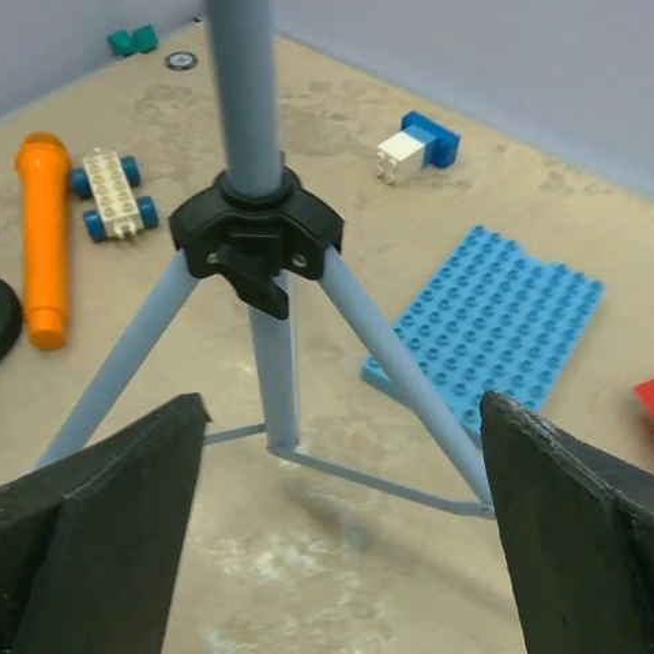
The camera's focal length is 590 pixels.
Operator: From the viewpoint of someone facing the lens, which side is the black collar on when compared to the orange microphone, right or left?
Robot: Left.
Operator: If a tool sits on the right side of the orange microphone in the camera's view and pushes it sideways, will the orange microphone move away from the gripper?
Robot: Yes.
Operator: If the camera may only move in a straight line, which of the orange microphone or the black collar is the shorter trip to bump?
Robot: The black collar.
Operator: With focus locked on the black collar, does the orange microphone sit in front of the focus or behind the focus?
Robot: Behind the focus.
